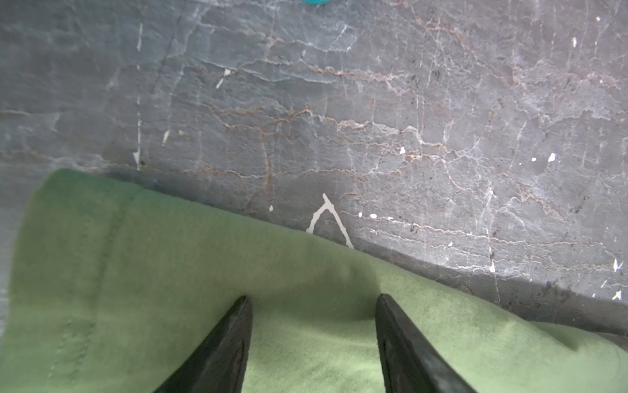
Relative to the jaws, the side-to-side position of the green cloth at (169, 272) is 5.4 cm left.
